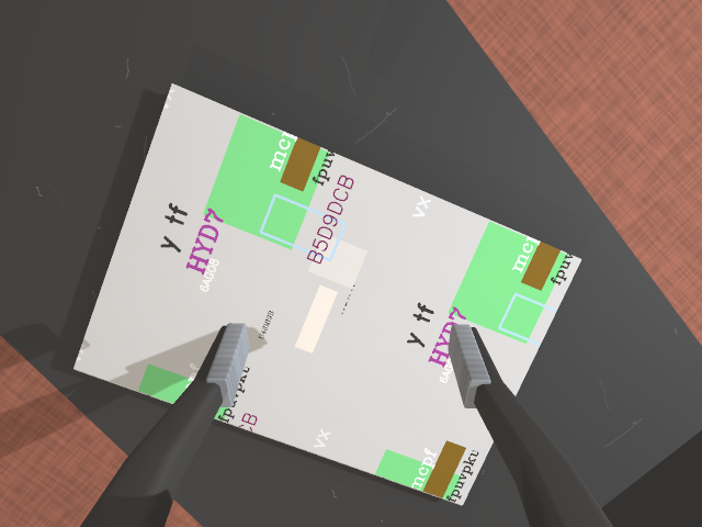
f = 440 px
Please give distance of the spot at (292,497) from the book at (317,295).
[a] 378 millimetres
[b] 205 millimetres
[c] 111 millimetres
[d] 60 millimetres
c

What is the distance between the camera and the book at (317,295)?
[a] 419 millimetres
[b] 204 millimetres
b

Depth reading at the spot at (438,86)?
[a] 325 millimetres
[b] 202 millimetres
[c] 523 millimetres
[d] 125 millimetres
b

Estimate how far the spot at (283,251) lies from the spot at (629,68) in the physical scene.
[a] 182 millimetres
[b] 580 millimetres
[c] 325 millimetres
a

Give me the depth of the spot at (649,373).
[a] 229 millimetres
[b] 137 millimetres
a

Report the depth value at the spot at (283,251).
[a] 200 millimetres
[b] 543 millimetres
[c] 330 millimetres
a

